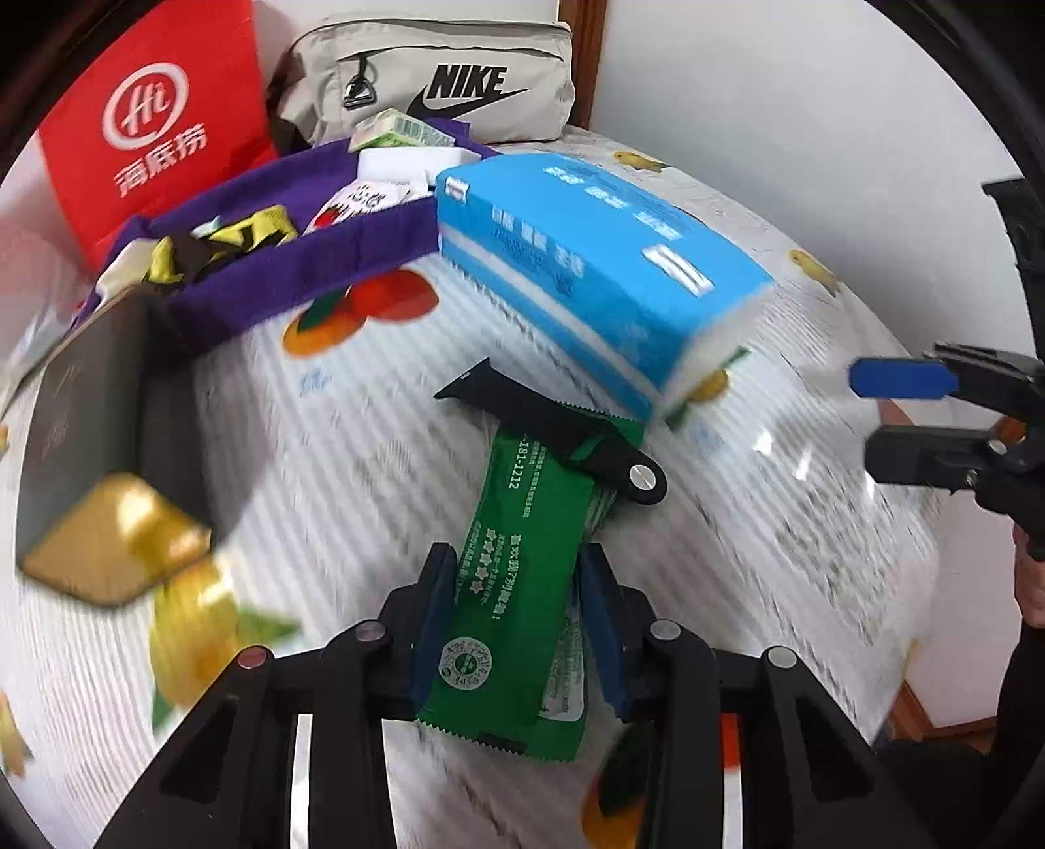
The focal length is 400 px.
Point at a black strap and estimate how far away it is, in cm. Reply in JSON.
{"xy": [555, 432], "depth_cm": 14.1}
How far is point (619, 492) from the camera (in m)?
0.134
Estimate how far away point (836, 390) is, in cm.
18.7
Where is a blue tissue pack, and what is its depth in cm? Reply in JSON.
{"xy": [588, 262], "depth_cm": 13.1}
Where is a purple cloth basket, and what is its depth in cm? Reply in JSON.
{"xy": [313, 262], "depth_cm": 17.2}
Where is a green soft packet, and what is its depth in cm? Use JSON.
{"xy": [522, 569], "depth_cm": 11.7}
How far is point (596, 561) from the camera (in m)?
0.108
